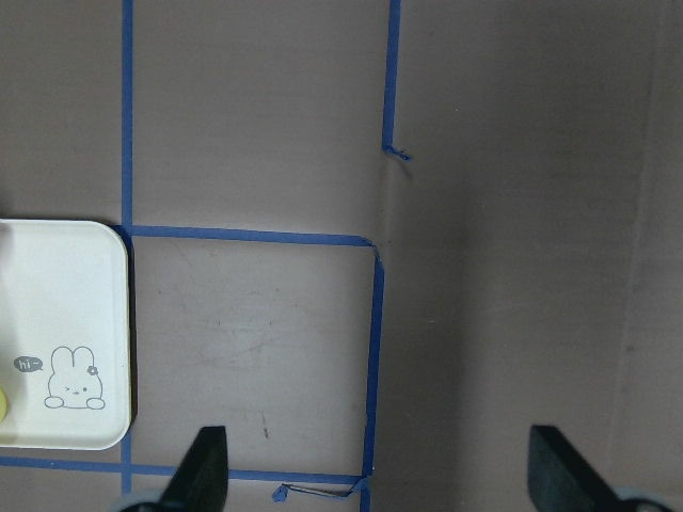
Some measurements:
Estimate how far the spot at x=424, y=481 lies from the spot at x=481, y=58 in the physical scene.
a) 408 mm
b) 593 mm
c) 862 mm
a
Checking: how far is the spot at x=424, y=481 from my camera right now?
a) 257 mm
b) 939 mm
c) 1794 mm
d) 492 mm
d
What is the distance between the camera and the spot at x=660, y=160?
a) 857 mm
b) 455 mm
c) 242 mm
b
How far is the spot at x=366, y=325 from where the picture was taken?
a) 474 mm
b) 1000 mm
a
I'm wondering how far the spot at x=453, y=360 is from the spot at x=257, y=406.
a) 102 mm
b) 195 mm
b
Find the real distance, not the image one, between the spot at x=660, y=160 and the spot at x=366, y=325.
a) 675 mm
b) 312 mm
b
